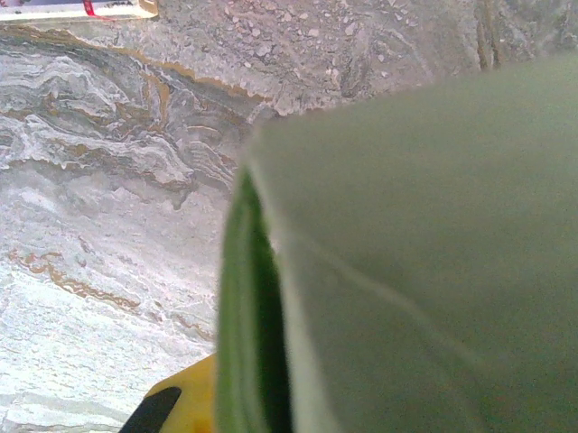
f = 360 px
Query: The spot at pixel (x=55, y=179) is it farther from camera than the spot at pixel (x=66, y=354)? Return a boolean.
Result: false
Query: From the camera, how far is the spot at pixel (x=317, y=96)? No need to be exact.
Result: roughly 0.16 m
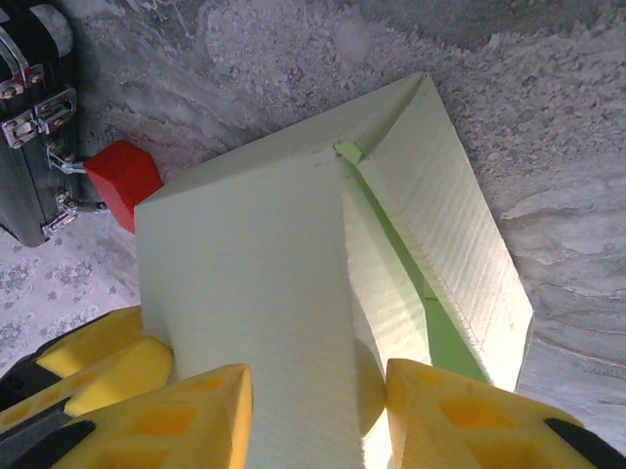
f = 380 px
Query: The black case located at (x=29, y=107) is it farther from camera than the spot at pixel (x=229, y=277)? Return a boolean.
Result: true
Query: From the camera, how far is the spot at pixel (x=566, y=134)? No need to be exact.
Result: roughly 0.10 m
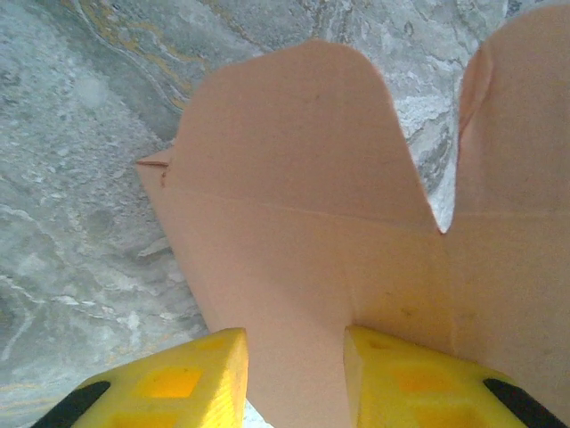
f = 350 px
Query: The box panel located at (x=303, y=178) is it farther from camera than the spot at pixel (x=201, y=308)? Return a boolean.
Result: false
Query: From the camera, how far is the spot at pixel (x=297, y=140)? No need to be exact.
Result: roughly 0.08 m
